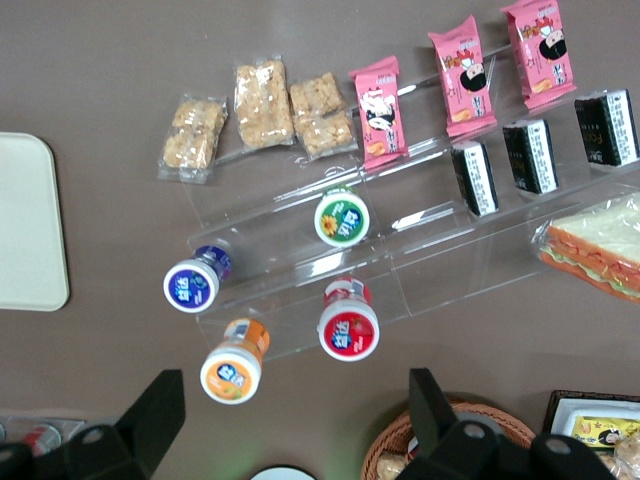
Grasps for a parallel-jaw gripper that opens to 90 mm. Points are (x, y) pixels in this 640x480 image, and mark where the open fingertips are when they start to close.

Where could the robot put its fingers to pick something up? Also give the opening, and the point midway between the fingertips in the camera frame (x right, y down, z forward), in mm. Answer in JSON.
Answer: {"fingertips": [[306, 217], [375, 211]], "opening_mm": 74, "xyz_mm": [18, -28, 412]}

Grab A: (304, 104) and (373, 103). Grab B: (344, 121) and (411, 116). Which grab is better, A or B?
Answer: B

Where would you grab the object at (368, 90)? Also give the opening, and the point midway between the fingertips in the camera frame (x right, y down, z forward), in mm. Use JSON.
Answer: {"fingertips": [[351, 123], [404, 112]], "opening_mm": 67, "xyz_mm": [68, -155, 487]}

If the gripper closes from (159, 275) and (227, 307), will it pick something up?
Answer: Yes

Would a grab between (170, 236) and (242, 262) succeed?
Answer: No

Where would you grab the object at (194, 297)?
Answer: [[173, 255], [224, 302]]

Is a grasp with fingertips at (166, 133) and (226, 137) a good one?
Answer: Yes

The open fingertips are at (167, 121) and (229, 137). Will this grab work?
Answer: Yes

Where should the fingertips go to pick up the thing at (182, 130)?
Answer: [[161, 140], [227, 144]]

